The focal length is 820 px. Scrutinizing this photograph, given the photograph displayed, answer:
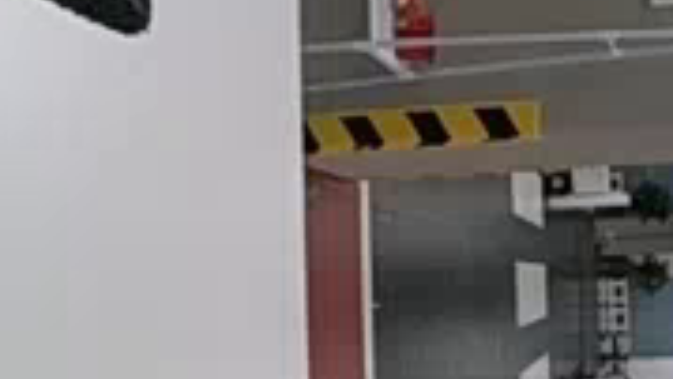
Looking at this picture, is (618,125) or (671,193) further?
(671,193)

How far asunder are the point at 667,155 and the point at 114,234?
7.994 ft

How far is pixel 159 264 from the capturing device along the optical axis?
1.507 feet

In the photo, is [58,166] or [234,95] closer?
[58,166]

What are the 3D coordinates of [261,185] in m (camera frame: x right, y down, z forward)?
(-0.048, -0.002, 0.573)

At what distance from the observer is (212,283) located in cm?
50.6

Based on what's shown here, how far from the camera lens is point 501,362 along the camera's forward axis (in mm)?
5716

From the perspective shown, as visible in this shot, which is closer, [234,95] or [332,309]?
[234,95]

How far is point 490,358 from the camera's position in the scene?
5.352 meters

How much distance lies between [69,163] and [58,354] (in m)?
0.087

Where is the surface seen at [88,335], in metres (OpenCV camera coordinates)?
(-0.113, 0.069, 0.401)

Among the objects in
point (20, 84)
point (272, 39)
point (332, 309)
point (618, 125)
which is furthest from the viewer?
point (332, 309)

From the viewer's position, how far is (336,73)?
2288 millimetres

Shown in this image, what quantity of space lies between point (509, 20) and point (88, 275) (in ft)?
6.302

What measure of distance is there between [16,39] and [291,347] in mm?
305

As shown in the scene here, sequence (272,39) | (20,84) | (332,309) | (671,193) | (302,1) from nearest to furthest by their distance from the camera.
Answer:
(20,84) < (272,39) < (302,1) < (332,309) < (671,193)

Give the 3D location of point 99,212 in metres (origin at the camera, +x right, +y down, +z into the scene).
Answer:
(-0.111, 0.012, 0.415)

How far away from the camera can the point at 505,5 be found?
85.59 inches

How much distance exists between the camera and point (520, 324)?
6604 mm

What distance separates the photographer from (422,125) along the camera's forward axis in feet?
7.321

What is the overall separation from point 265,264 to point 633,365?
8.029m

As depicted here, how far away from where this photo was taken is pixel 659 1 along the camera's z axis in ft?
6.586

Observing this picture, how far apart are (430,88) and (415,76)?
10.0 cm
